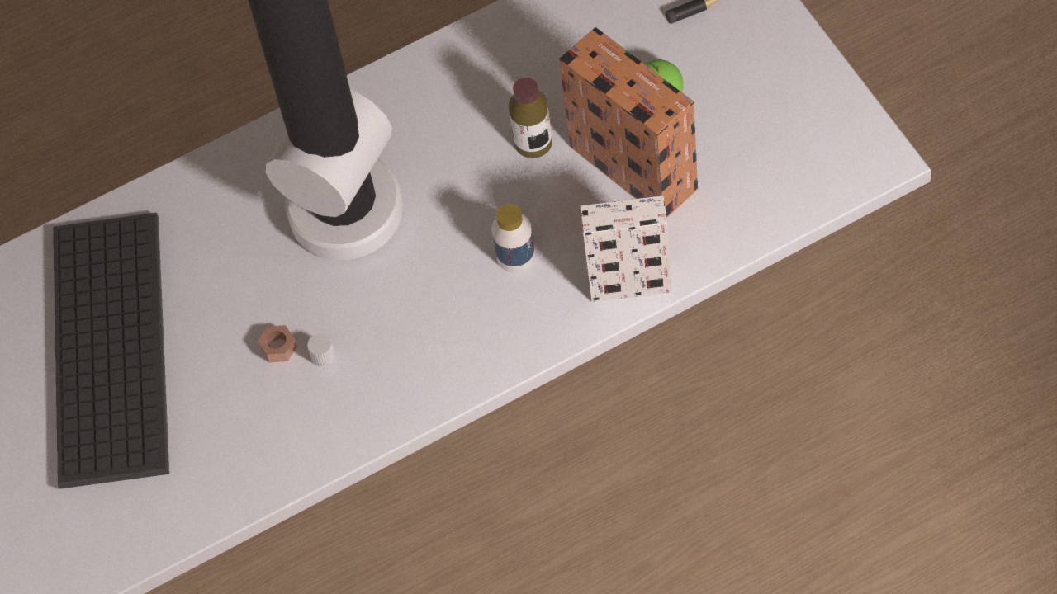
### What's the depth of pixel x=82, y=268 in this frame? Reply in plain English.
Looks like 310 cm.

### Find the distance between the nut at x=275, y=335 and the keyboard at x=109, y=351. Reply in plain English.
The distance is about 20 cm.

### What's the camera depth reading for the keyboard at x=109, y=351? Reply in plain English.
I'd estimate 304 cm.

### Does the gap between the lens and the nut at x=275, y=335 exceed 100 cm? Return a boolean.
true

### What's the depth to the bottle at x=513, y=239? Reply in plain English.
I'd say 301 cm.

